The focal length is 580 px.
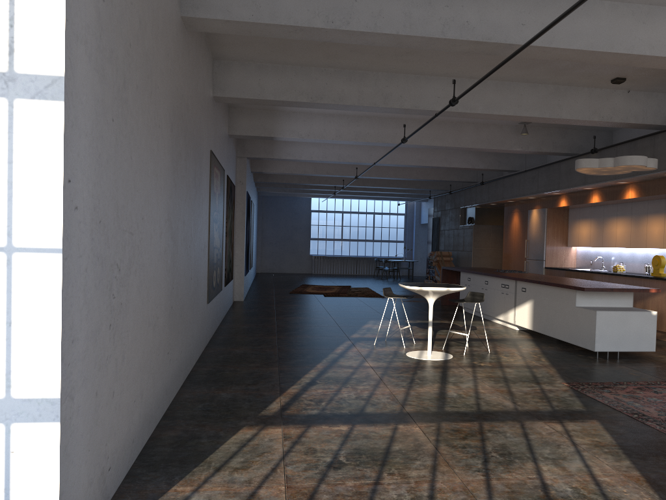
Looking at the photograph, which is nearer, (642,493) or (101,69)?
(101,69)

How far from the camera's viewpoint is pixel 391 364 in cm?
709

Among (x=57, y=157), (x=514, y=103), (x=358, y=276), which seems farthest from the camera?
(x=358, y=276)

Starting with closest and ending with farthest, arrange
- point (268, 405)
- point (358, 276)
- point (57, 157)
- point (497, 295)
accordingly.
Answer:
1. point (57, 157)
2. point (268, 405)
3. point (497, 295)
4. point (358, 276)

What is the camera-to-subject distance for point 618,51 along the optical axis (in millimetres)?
5805

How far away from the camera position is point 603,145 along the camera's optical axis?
12037 millimetres

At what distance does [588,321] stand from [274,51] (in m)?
5.60

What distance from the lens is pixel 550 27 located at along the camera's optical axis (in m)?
4.81

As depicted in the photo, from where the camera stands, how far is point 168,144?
4.71 m

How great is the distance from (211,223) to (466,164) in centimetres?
829

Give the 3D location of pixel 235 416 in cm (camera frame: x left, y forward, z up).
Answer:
(102, 480, -128)

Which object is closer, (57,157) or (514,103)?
(57,157)

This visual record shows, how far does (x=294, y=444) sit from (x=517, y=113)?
253 inches

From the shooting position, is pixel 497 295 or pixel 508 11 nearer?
pixel 508 11

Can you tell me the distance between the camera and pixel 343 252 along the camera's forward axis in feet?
90.3

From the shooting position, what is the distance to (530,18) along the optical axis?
5.66 meters

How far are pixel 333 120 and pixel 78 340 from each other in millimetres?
9165

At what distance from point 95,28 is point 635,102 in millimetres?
8455

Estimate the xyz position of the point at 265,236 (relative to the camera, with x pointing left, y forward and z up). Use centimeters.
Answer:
(431, 2685, 121)

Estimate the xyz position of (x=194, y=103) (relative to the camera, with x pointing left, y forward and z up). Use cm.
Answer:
(176, 623, 172)

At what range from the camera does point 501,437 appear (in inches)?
176

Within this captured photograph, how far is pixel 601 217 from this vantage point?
12.4 m

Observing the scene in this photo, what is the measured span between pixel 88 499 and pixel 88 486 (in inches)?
2.4
